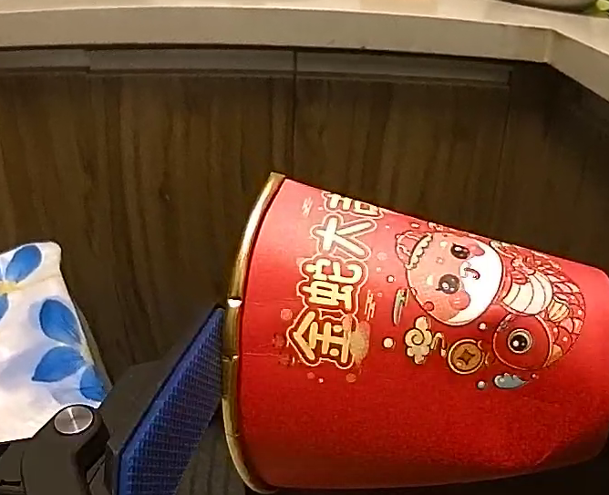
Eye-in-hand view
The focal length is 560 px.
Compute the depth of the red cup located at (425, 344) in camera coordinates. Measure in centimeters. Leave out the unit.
10.8
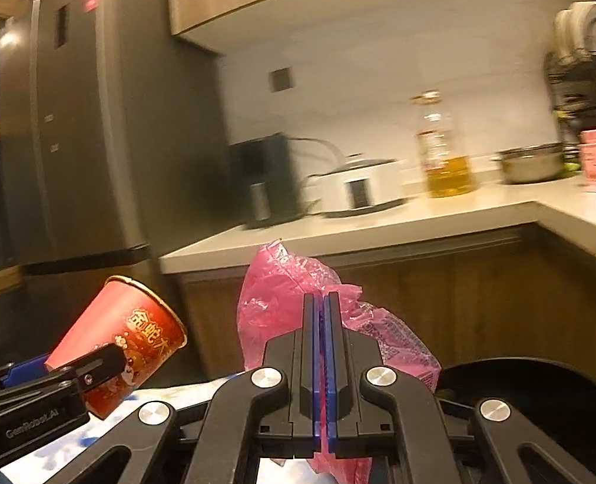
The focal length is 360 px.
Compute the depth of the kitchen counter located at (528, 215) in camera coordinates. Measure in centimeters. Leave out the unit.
68.6
